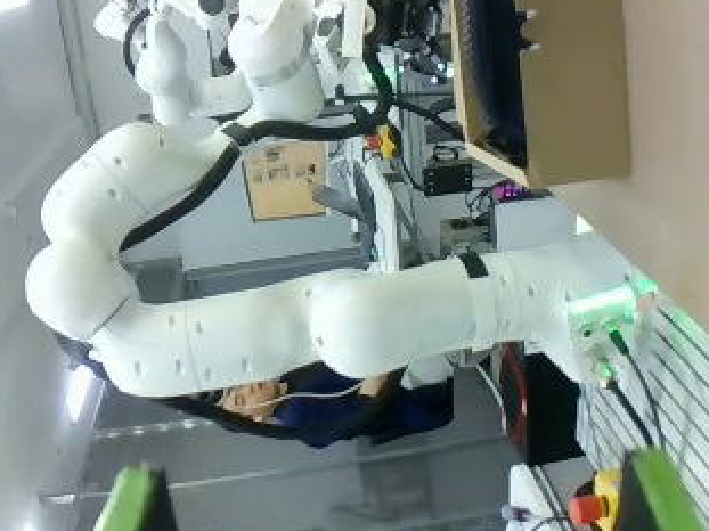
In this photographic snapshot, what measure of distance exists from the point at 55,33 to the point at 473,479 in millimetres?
3785

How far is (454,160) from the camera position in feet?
8.013

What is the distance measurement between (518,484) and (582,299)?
40.6 centimetres

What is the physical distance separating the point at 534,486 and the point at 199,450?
341.2 cm

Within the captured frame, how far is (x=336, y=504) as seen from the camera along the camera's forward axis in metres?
3.965

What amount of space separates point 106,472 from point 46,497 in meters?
0.483

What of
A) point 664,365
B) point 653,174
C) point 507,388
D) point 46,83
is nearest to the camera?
point 653,174

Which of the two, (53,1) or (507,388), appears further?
(53,1)

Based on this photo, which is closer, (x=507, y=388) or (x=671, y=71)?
(x=671, y=71)

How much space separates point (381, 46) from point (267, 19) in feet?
0.491

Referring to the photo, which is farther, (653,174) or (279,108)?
(279,108)

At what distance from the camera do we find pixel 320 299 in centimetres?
91.4

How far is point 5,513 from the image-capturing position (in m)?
3.238

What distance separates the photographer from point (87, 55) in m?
5.515

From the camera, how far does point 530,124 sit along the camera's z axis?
23.64 inches

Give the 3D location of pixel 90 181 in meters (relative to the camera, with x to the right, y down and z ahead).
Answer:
(-0.312, -0.099, 0.929)

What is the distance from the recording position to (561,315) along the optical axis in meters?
0.926

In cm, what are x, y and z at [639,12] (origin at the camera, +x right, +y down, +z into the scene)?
(20.6, -18.3, 55.1)

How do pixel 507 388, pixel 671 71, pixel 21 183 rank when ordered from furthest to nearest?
pixel 21 183 → pixel 507 388 → pixel 671 71

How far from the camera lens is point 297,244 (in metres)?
5.532

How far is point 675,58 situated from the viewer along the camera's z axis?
1.666 ft

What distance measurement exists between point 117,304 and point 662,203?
2.094 ft

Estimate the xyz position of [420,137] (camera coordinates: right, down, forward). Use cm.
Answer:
(19.6, -37.7, 239.9)
